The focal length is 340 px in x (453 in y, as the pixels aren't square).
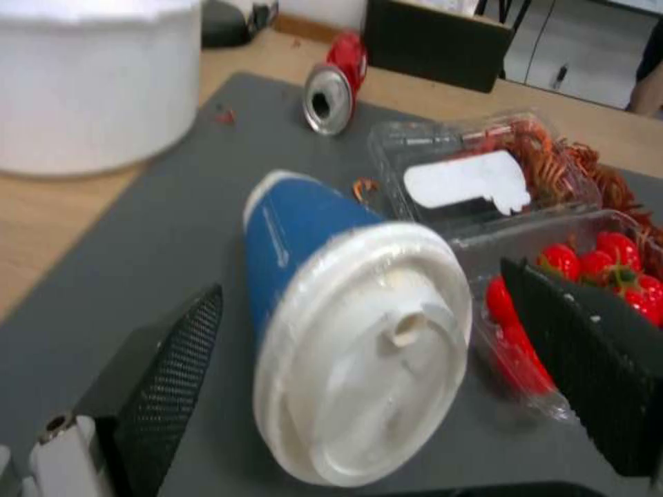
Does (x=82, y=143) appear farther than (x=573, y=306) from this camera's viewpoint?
Yes

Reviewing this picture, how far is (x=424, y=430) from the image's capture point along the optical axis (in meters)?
0.137

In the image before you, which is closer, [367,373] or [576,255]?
[367,373]

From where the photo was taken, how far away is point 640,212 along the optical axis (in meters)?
0.302

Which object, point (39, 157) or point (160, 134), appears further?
point (160, 134)

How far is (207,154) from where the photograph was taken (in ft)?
0.986

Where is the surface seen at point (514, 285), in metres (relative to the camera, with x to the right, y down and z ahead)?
(0.062, 0.008, 0.113)

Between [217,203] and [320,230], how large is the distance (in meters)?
0.151

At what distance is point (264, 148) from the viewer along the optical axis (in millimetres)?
324

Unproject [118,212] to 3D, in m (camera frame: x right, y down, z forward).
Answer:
(-0.148, -0.021, 0.235)

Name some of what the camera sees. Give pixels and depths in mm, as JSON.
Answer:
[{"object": "cup", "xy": [345, 325], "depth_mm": 104}]

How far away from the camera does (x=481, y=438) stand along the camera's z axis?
0.172 meters

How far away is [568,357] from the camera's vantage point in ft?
0.288

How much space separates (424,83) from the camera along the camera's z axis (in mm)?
540

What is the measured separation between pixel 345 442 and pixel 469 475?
0.257 feet

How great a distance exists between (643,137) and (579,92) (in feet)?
8.206

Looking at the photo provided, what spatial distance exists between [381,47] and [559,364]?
51.2 centimetres

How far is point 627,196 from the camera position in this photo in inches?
12.66
